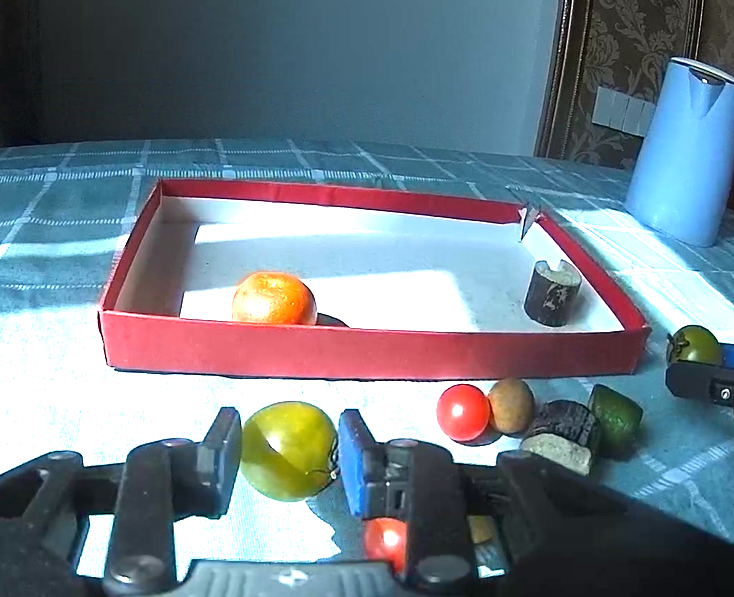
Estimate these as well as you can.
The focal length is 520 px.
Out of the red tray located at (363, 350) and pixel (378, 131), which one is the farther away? pixel (378, 131)
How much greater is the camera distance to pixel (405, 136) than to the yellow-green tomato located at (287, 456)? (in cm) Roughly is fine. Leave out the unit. 104
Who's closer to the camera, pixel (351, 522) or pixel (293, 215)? pixel (351, 522)
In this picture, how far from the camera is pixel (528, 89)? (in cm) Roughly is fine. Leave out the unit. 114
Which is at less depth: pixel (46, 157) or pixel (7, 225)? pixel (7, 225)
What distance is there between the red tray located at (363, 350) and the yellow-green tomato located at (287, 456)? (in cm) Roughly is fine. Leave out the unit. 10
